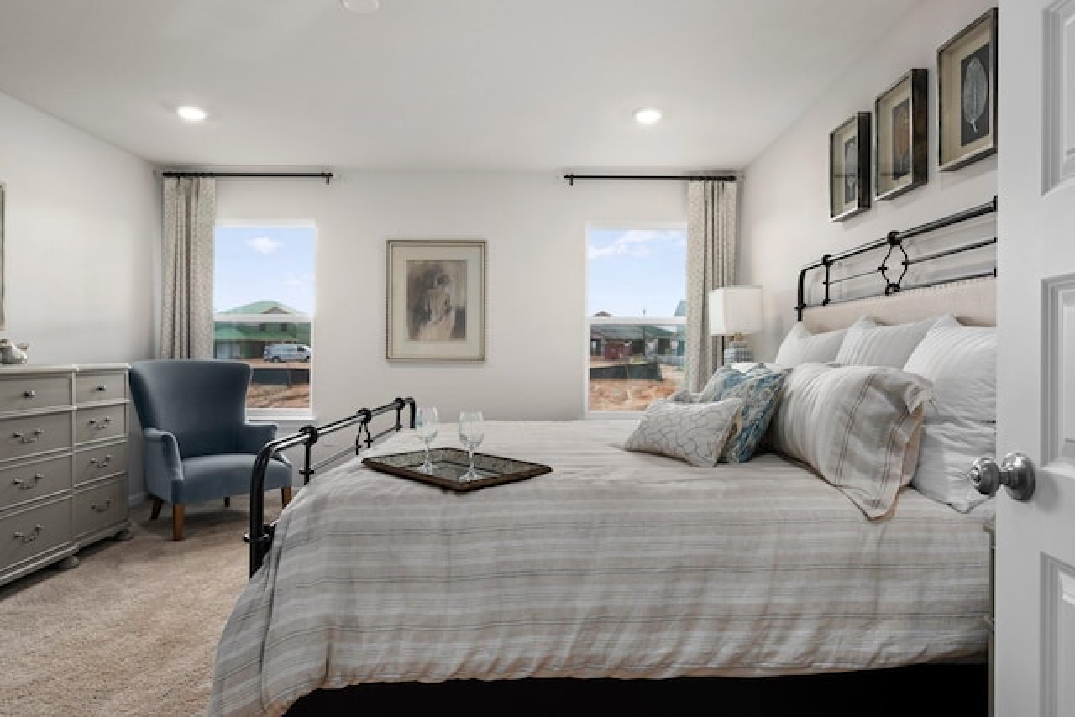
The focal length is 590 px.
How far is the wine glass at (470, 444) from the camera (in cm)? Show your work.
Endpoints: (470, 411), (470, 481)
True span: about 21.8 cm
Span in the image = 481 - 411 = 70 px
Depth = focal length * true span / span in the image = 590 * 21.8 / 70 = 183.7 cm
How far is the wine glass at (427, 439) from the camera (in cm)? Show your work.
Endpoints: (427, 406), (427, 473)
True span: about 22.1 cm
Span in the image = 473 - 406 = 67 px
Depth = focal length * true span / span in the image = 590 * 22.1 / 67 = 194.6 cm
